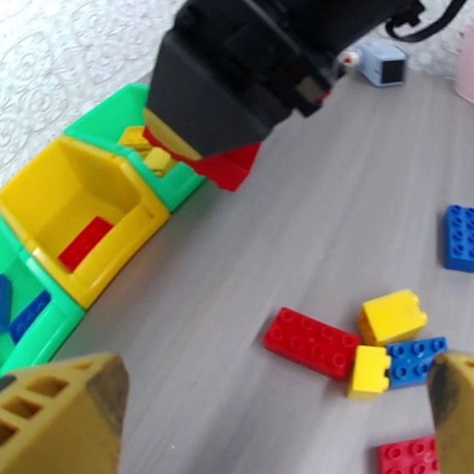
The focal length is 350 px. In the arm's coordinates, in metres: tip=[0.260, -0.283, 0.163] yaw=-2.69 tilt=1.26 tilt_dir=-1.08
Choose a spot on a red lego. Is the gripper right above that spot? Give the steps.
Red lego: at (315, 345)
Spot straight below the gripper: (292, 437)
Gap right in the image ~ 0.018 m
Gap up in the image ~ 0.066 m
Image right, in the arm's axes = (cos(yaw), sin(yaw)) = (cos(-2.69), sin(-2.69)) = (-0.900, -0.436)
Image up, in the arm's axes = (-sin(yaw), cos(yaw)) = (0.436, -0.900)
Move = gap right * image right + gap up * image up = 0.018 * (-0.900, -0.436) + 0.066 * (0.436, -0.900) = (0.013, -0.067) m
Goal = tip + move = (0.260, -0.283) + (0.013, -0.067) = (0.273, -0.350) m
Length of the move = sqrt(0.013**2 + (-0.067)**2) = 0.068 m
Lined up (within 0.02 m)? 0.068 >= 0.02, so no
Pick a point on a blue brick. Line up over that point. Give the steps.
Blue brick: at (412, 355)
Spot straight below the gripper: (292, 437)
Gap right in the image ~ 0.087 m
Gap up in the image ~ 0.048 m
Image right, in the arm's axes = (cos(yaw), sin(yaw)) = (cos(-2.69), sin(-2.69)) = (-0.900, -0.436)
Image up, in the arm's axes = (-sin(yaw), cos(yaw)) = (0.436, -0.900)
Move = gap right * image right + gap up * image up = 0.087 * (-0.900, -0.436) + 0.048 * (0.436, -0.900) = (-0.057, -0.081) m
Goal = tip + move = (0.260, -0.283) + (-0.057, -0.081) = (0.203, -0.364) m
Length of the move = sqrt((-0.057)**2 + (-0.081)**2) = 0.099 m
Lined up before moving (within 0.02 m)? 0.099 >= 0.02, so no
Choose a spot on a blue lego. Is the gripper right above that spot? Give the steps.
Blue lego: at (462, 231)
Spot straight below the gripper: (292, 437)
Gap right in the image ~ 0.161 m
Gap up in the image ~ 0.152 m
Image right, in the arm's axes = (cos(yaw), sin(yaw)) = (cos(-2.69), sin(-2.69)) = (-0.900, -0.436)
Image up, in the arm's axes = (-sin(yaw), cos(yaw)) = (0.436, -0.900)
Move = gap right * image right + gap up * image up = 0.161 * (-0.900, -0.436) + 0.152 * (0.436, -0.900) = (-0.079, -0.207) m
Goal = tip + move = (0.260, -0.283) + (-0.079, -0.207) = (0.181, -0.490) m
Length of the move = sqrt((-0.079)**2 + (-0.207)**2) = 0.222 m
Lined up (within 0.02 m)? 0.222 >= 0.02, so no
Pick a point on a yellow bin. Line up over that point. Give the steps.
Yellow bin: at (75, 182)
Spot straight below the gripper: (292, 437)
Gap right in the image ~ -0.257 m
Gap up in the image ~ 0.263 m
Image right, in the arm's axes = (cos(yaw), sin(yaw)) = (cos(-2.69), sin(-2.69)) = (-0.900, -0.436)
Image up, in the arm's axes = (-sin(yaw), cos(yaw)) = (0.436, -0.900)
Move = gap right * image right + gap up * image up = -0.257 * (-0.900, -0.436) + 0.263 * (0.436, -0.900) = (0.346, -0.125) m
Goal = tip + move = (0.260, -0.283) + (0.346, -0.125) = (0.606, -0.408) m
Length of the move = sqrt(0.346**2 + (-0.125)**2) = 0.368 m
Lined up before moving (within 0.02 m)? 0.368 >= 0.02, so no
